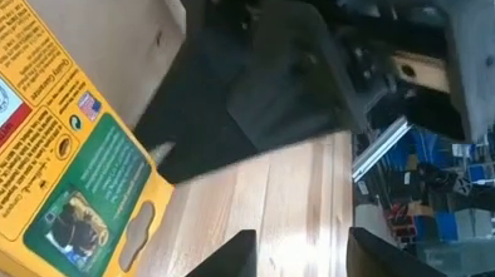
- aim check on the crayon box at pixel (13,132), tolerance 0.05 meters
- no
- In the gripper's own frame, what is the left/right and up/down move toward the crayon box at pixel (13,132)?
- 0.088 meters to the left, 0.025 meters up
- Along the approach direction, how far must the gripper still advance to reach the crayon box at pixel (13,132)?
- 0.023 meters
